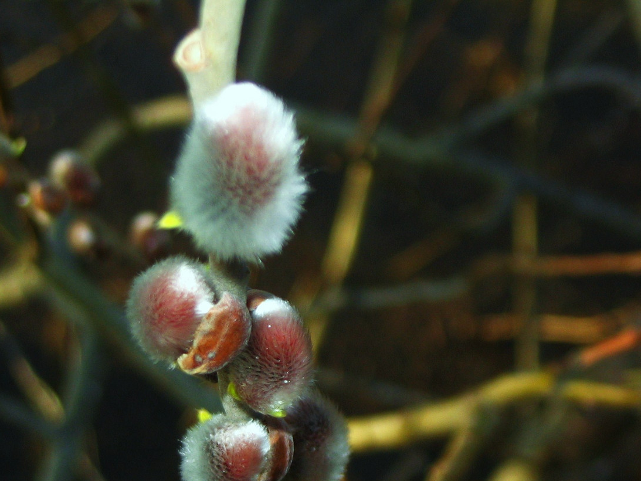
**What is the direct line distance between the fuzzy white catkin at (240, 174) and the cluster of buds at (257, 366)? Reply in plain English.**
About 1.9 cm, straight-line.

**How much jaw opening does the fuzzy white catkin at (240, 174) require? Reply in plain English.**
Best guess: 1.2 cm.

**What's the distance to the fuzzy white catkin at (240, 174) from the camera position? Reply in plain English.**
The depth is 8.1 cm.

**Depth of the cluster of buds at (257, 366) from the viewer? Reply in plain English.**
The camera is 8.8 cm from the cluster of buds at (257, 366).

